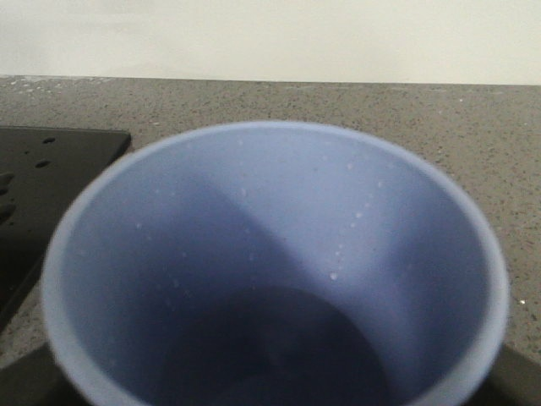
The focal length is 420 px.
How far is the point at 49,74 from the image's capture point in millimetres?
404

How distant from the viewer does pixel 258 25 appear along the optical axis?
350 millimetres

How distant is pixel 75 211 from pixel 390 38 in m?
0.328

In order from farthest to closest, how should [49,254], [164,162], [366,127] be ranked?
[366,127] → [164,162] → [49,254]

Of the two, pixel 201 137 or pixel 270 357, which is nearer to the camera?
pixel 201 137

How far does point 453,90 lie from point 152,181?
0.335 m

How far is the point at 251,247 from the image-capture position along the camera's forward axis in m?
0.114

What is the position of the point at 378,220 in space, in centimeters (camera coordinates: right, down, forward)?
(2.6, 0.6, 9.9)

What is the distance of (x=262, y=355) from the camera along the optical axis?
0.124 m

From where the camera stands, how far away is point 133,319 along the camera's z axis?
0.091 meters

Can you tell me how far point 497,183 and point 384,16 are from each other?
160mm

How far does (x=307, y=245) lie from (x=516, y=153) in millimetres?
244

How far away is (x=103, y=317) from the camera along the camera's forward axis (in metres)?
0.080

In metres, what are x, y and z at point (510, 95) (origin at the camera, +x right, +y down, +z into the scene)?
(0.203, -0.082, 0.351)

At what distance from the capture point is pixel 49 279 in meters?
0.067

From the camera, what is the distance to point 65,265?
0.071 m

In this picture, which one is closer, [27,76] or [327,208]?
[327,208]

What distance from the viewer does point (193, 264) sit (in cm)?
10.7

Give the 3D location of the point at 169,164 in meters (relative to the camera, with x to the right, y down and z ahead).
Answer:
(-0.022, -0.007, 0.095)

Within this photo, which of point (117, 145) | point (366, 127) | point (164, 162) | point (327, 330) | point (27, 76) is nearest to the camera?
point (164, 162)

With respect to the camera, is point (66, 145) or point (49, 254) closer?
point (49, 254)

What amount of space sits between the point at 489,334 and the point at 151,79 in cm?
37.8

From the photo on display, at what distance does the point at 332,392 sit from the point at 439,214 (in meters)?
0.063
